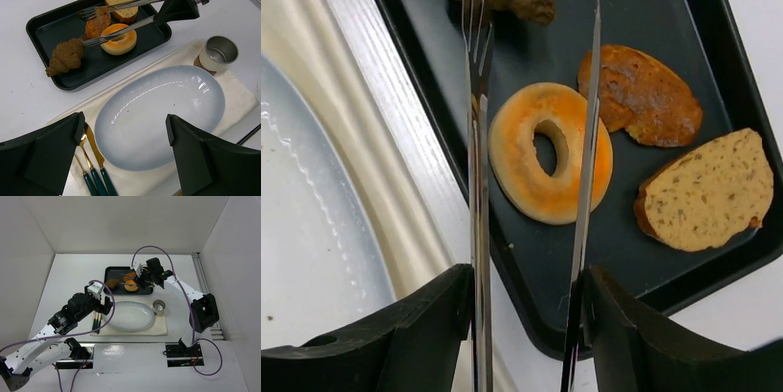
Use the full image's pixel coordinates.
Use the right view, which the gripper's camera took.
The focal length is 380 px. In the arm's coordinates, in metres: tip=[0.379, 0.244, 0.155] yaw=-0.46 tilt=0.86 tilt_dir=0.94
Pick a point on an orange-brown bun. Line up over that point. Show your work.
Orange-brown bun: at (642, 94)
Going straight down, the gripper lands at: (500, 247)
Gap right in the picture ≈ 0.100 m
Gap up in the picture ≈ 0.110 m
Picture right, in the arm's axes = (cos(yaw), sin(yaw)) = (cos(-0.46), sin(-0.46)) = (0.896, -0.444)
Picture up, in the arm's axes = (-sin(yaw), cos(yaw)) = (0.444, 0.896)
Move = gap right × picture right + gap up × picture up = 0.100 × (0.896, -0.444) + 0.110 × (0.444, 0.896) = (0.138, 0.054) m
Goal = tip + move = (0.379, 0.244) + (0.138, 0.054) = (0.517, 0.298) m
Distance to move = √(0.138² + 0.054²) = 0.148 m
Already lined up (within 0.02 m)? 0.148 ≥ 0.02, so no
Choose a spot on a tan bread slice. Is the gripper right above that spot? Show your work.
Tan bread slice: at (709, 190)
Going straight down, the gripper lands at: (500, 247)
Gap right in the picture ≈ 0.158 m
Gap up in the picture ≈ 0.043 m
Picture right, in the arm's axes = (cos(yaw), sin(yaw)) = (cos(-0.46), sin(-0.46)) = (0.896, -0.444)
Picture up, in the arm's axes = (-sin(yaw), cos(yaw)) = (0.444, 0.896)
Move = gap right × picture right + gap up × picture up = 0.158 × (0.896, -0.444) + 0.043 × (0.444, 0.896) = (0.161, -0.032) m
Goal = tip + move = (0.379, 0.244) + (0.161, -0.032) = (0.540, 0.212) m
Distance to move = √(0.161² + (-0.032)²) = 0.164 m
Lined up (within 0.02 m)? 0.164 ≥ 0.02, so no
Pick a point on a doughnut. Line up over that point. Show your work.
Doughnut: at (552, 151)
Going straight down, the gripper lands at: (500, 247)
Gap right in the picture ≈ 0.038 m
Gap up in the picture ≈ 0.070 m
Picture right, in the arm's axes = (cos(yaw), sin(yaw)) = (cos(-0.46), sin(-0.46)) = (0.896, -0.444)
Picture up, in the arm's axes = (-sin(yaw), cos(yaw)) = (0.444, 0.896)
Move = gap right × picture right + gap up × picture up = 0.038 × (0.896, -0.444) + 0.070 × (0.444, 0.896) = (0.065, 0.046) m
Goal = tip + move = (0.379, 0.244) + (0.065, 0.046) = (0.444, 0.290) m
Distance to move = √(0.065² + 0.046²) = 0.080 m
Already lined up (within 0.02 m)? 0.080 ≥ 0.02, so no
